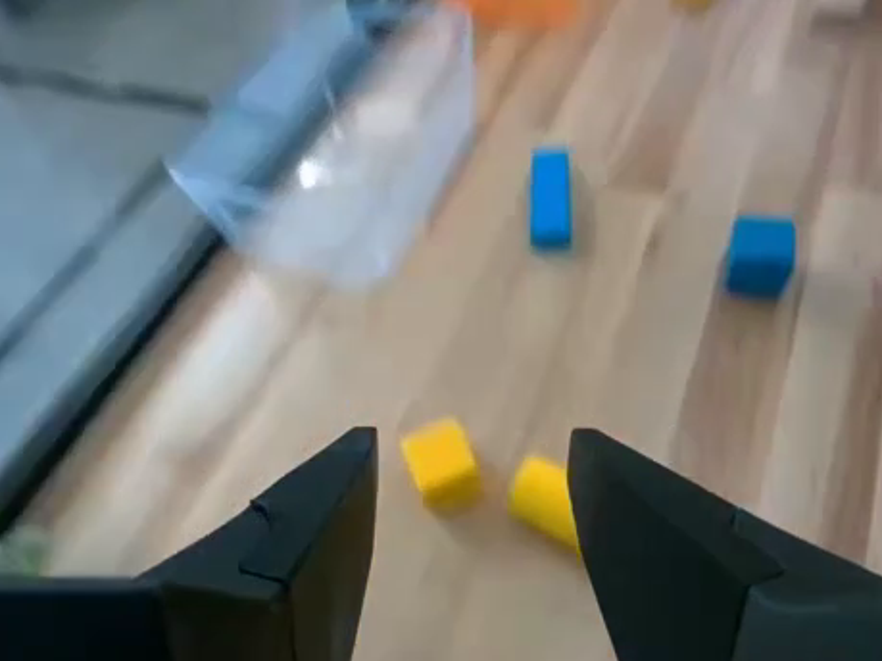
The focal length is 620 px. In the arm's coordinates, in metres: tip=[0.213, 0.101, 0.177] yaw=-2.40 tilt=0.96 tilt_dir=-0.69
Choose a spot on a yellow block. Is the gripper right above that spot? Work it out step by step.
Yellow block: at (437, 452)
Where the gripper would land: (542, 645)
Gap right in the picture: about -0.039 m
Gap up in the picture: about 0.082 m
Picture right, in the arm's axes = (cos(yaw), sin(yaw)) = (cos(-2.40), sin(-2.40)) = (-0.737, -0.675)
Picture up, in the arm's axes = (-sin(yaw), cos(yaw)) = (0.675, -0.737)
Move = gap right * picture right + gap up * picture up = -0.039 * (-0.737, -0.675) + 0.082 * (0.675, -0.737) = (0.084, -0.034) m
Target = tip + move = (0.213, 0.101) + (0.084, -0.034) = (0.297, 0.067) m
Distance to move = sqrt(0.084^2 + (-0.034)^2) = 0.091 m
Lined up (within 0.02 m)? 0.091 >= 0.02, so no
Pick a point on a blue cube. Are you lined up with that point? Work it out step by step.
Blue cube: at (761, 250)
Where the gripper would land: (542, 645)
Gap right in the picture: about 0.136 m
Gap up in the picture: about 0.181 m
Picture right, in the arm's axes = (cos(yaw), sin(yaw)) = (cos(-2.40), sin(-2.40)) = (-0.737, -0.675)
Picture up, in the arm's axes = (-sin(yaw), cos(yaw)) = (0.675, -0.737)
Move = gap right * picture right + gap up * picture up = 0.136 * (-0.737, -0.675) + 0.181 * (0.675, -0.737) = (0.022, -0.225) m
Target = tip + move = (0.213, 0.101) + (0.022, -0.225) = (0.235, -0.124) m
Distance to move = sqrt(0.022^2 + (-0.225)^2) = 0.226 m
Lined up (within 0.02 m)? 0.226 >= 0.02, so no
